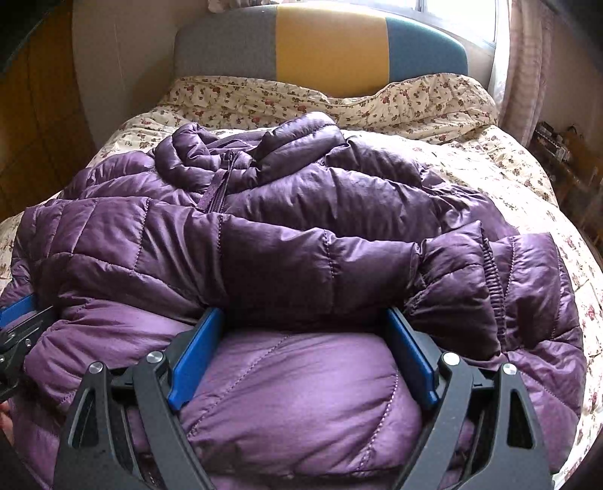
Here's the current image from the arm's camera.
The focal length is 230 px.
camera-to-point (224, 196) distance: 154 mm.
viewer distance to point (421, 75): 556 mm.
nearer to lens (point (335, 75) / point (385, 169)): Point (385, 169).
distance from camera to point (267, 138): 167 mm.
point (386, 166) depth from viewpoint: 153 mm.
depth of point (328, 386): 68 mm.
